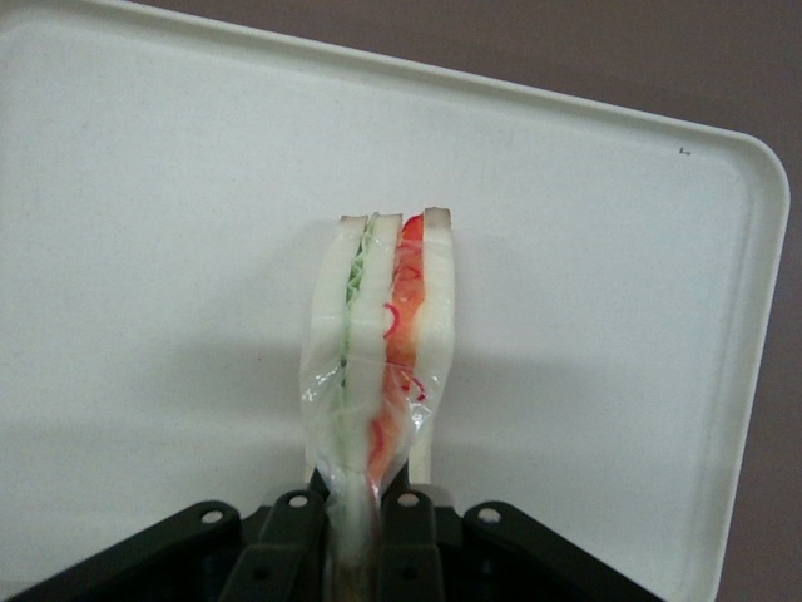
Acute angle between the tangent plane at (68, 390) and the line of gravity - 90 degrees
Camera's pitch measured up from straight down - 9 degrees
